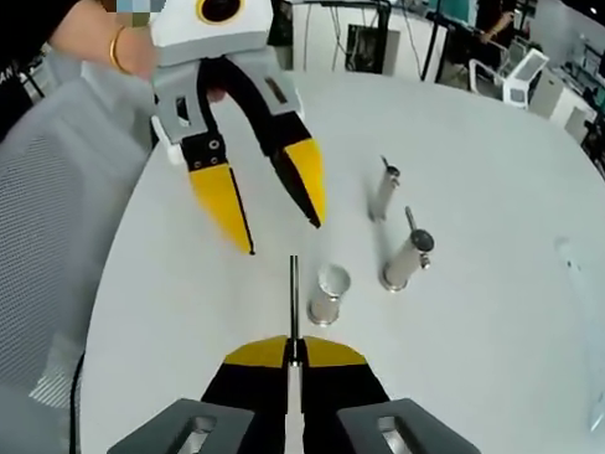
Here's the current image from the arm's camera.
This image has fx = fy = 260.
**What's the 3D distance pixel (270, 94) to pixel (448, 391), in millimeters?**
Estimated: 256 millimeters.

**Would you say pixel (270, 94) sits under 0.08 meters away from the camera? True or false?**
false

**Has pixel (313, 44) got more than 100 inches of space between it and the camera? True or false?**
false

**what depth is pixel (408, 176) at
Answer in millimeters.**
Pixel (408, 176) sits about 298 millimeters away.

